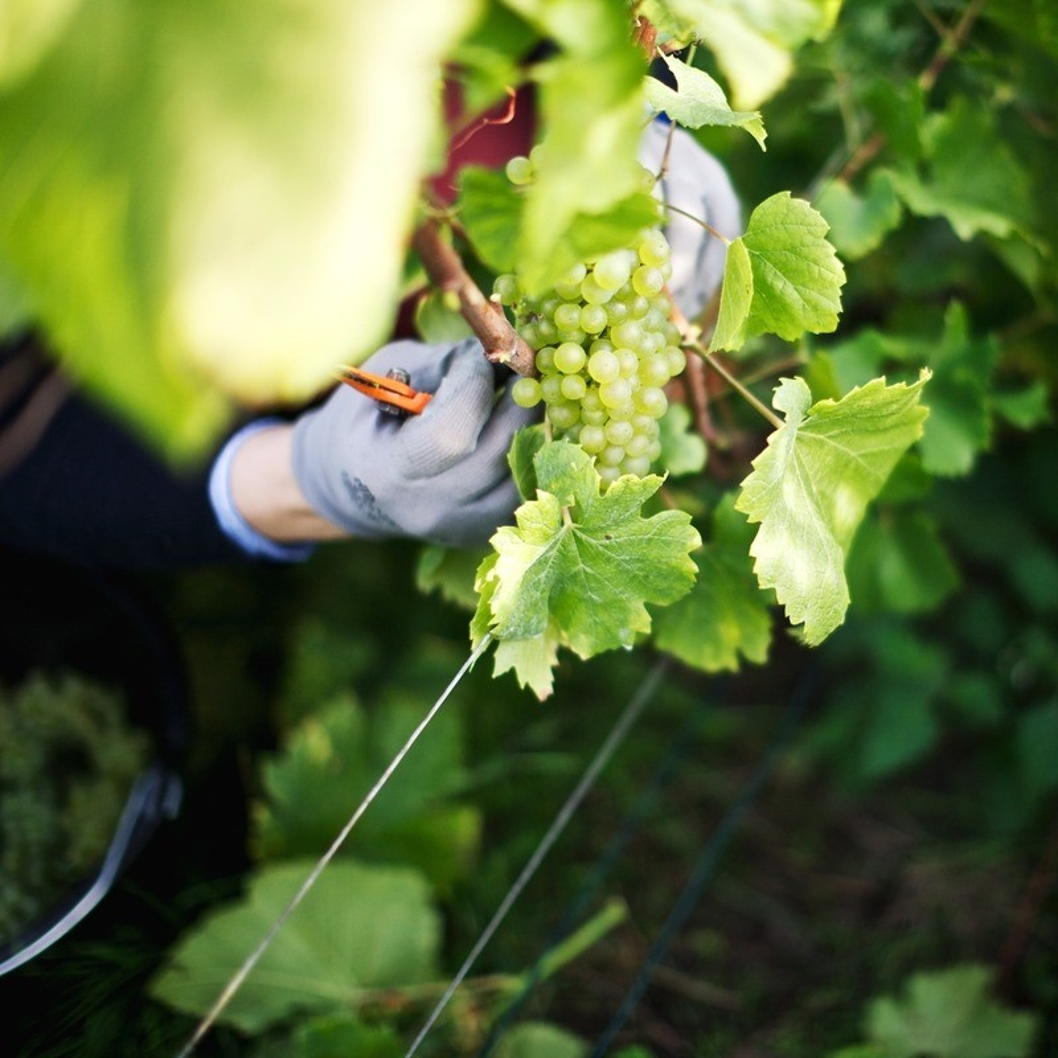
the sunlit leaf located at 824,489 distance to camera ... 0.687m
range to the bunch of green grapes located at 602,349 ... 0.634m
far object pixel 150,230 vs the orange pruning shears ... the orange pruning shears
pixel 874,430 depth from viewpoint ... 0.683m
Distance (the orange pruning shears located at 386,390, the sunlit leaf located at 824,489) ... 0.215m
the gray work glove located at 414,450 distance to camera ... 0.688m
pixel 130,226 camera depth ... 0.445m
measured distance the bunch of green grapes located at 602,349 to pixel 130,226 ... 0.246m
